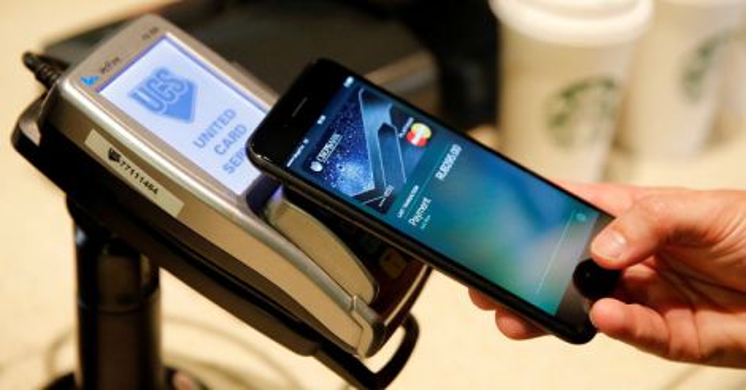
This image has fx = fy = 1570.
Find the real distance, not the image one, between the black smartphone at [435, 197] and the terminal screen at [189, 110]. In millimetres, please. Reply in plain English. As the crow flies, the black smartphone at [435, 197] to the terminal screen at [189, 110] is 99 mm.
which is bigger between the black smartphone at [435, 197] and the terminal screen at [189, 110]
Reply in plain English. Comparing the black smartphone at [435, 197] and the terminal screen at [189, 110], the one that measures more along its longest axis is the black smartphone.
